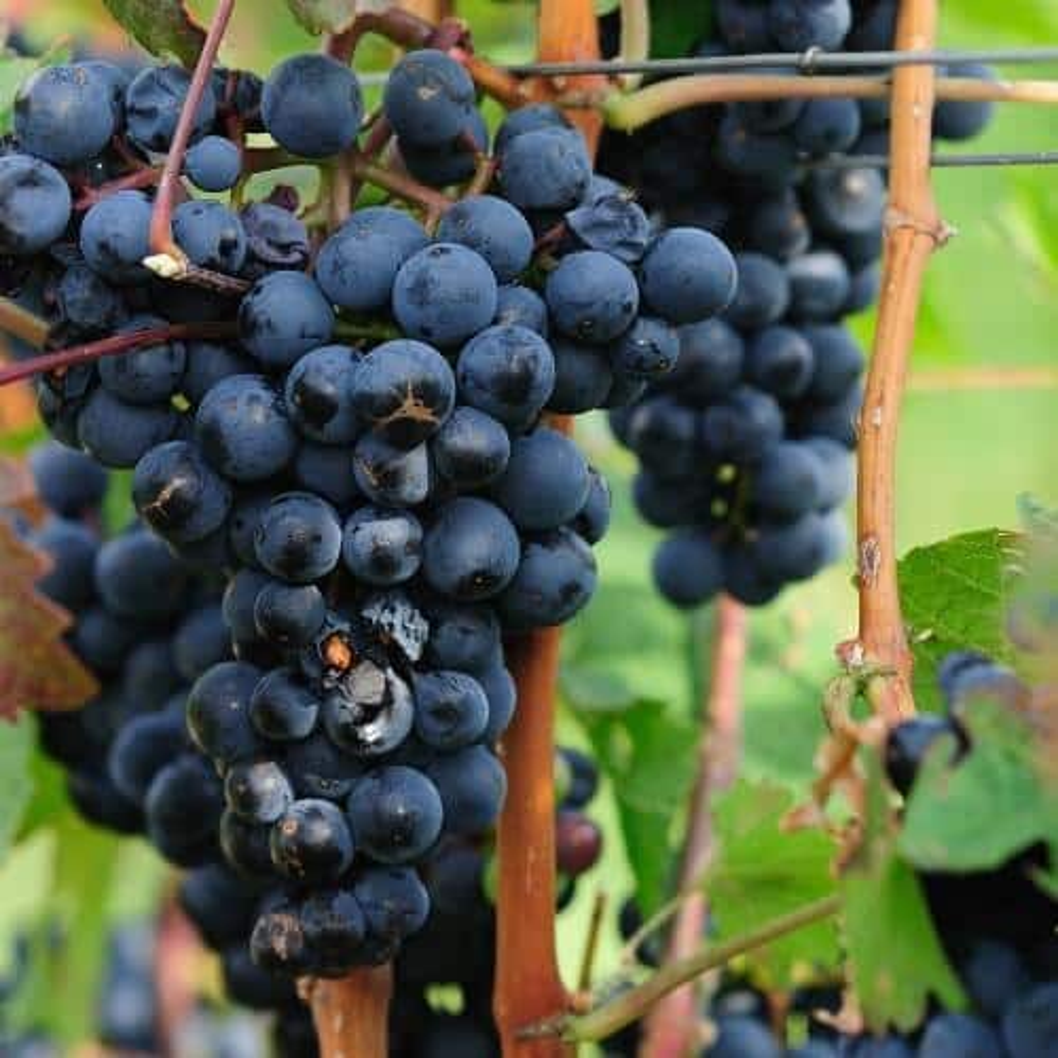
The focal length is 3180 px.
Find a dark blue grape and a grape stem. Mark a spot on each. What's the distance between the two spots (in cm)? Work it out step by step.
Dark blue grape: at (367, 257), depth: about 42.9 cm
Grape stem: at (673, 978), depth: about 43.3 cm
Gap across the image: about 10.6 cm
Depth gap = 43.3 - 42.9 = 0.4 cm
Straight-line distance = sqrt(gap across the image^2 + depth gap^2) = sqrt(10.6^2 + 0.4^2) = 10.6 cm
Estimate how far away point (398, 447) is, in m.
0.422
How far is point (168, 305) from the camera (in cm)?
44.1
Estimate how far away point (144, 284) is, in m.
0.437
